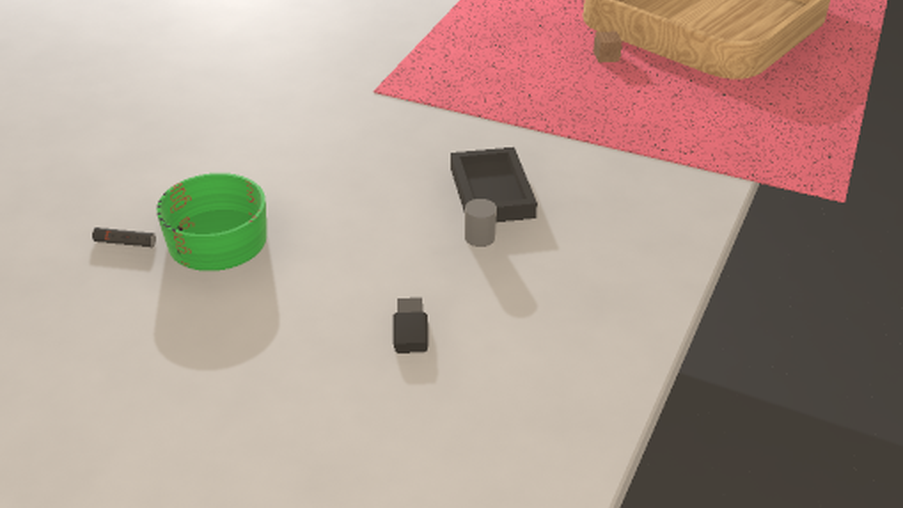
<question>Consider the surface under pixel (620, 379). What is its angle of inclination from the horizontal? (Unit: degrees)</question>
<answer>0</answer>
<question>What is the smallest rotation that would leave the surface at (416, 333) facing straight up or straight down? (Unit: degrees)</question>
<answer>2</answer>
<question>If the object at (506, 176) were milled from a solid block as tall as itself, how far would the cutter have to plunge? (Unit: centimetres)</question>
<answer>0.8</answer>
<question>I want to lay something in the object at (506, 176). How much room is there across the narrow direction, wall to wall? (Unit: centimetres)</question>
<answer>4.0</answer>
